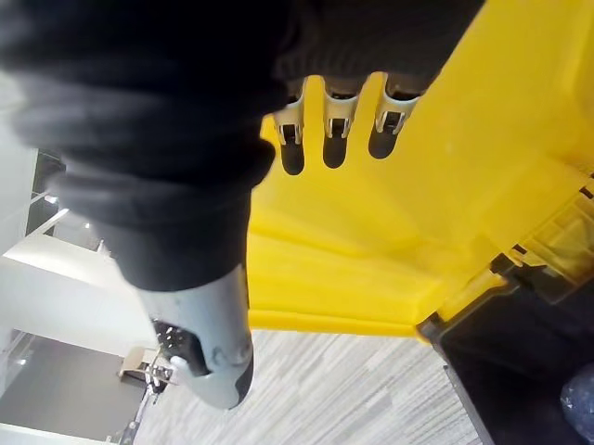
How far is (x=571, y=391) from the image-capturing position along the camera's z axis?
29.6 cm

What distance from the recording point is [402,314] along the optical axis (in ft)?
1.000

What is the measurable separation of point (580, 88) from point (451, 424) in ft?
2.264

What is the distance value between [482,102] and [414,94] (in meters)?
0.190

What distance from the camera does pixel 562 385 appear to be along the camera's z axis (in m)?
0.300

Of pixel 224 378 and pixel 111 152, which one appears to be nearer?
pixel 111 152

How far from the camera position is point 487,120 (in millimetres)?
253

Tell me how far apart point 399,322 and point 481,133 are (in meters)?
0.200

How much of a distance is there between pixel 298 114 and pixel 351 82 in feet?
0.097

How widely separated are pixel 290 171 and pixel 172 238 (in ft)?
0.379

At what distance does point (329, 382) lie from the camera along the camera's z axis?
3.351 feet

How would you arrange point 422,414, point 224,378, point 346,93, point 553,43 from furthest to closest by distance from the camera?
point 422,414, point 553,43, point 346,93, point 224,378

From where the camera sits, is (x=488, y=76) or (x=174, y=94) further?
(x=488, y=76)

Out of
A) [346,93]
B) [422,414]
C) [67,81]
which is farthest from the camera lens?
[422,414]

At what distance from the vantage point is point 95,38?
0.116 feet

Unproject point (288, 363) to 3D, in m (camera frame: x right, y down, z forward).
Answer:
(-0.010, 0.626, 1.317)

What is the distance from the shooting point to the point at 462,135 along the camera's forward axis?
0.242 m

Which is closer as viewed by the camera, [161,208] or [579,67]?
[161,208]

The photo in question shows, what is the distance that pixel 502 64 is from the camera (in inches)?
9.37

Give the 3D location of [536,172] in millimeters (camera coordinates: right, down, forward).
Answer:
(226, -53, 257)

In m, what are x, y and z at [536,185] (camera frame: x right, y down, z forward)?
(0.225, -0.041, 0.257)

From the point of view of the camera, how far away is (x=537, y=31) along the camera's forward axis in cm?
22.7

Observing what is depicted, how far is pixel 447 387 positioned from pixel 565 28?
0.718 meters
